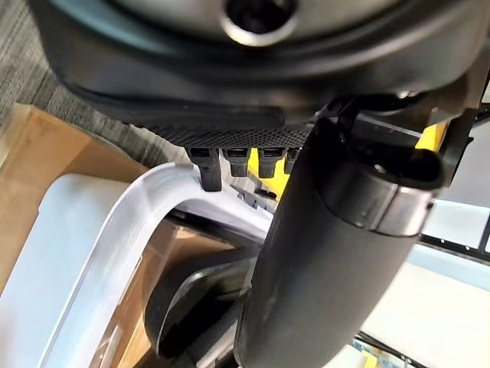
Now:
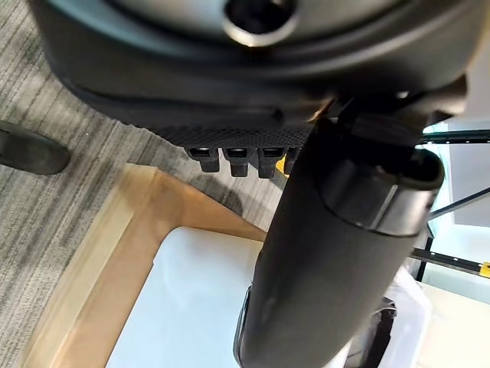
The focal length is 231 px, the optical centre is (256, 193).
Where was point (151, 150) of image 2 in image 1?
[48, 91]
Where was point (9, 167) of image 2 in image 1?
out of view
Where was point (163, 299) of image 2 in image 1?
[44, 243]
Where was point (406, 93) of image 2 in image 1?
on the gripper
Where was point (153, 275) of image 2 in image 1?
[39, 224]
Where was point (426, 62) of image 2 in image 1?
on the gripper
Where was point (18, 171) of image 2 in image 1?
out of view
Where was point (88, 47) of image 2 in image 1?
on the gripper
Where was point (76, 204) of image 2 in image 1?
out of view
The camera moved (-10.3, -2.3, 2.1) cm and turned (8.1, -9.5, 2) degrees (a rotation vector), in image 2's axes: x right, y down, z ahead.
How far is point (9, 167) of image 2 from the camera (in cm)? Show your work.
Same point in image 1: out of view, so can't triangulate
Depth ≈ 39.8 cm
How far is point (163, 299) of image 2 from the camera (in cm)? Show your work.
Same point in image 1: (44, 243)
Lens distortion: small
Corrected for the turn = (44, 243) rotated by (-8.1, 9.5, -2) degrees = (101, 276)
Parallax in x = 101 − 163 = -62 px
Pixels from centre = 101 − 256 = -155 px
Depth = (focal length × move right − pixels from centre × move ahead) ÷ parallax = (231 × (-10.3) − (-155) × 2.1) ÷ (-62) = (-2379.3 − (-325.5)) ÷ (-62) = -2053.8 ÷ (-62) = 33.1 cm
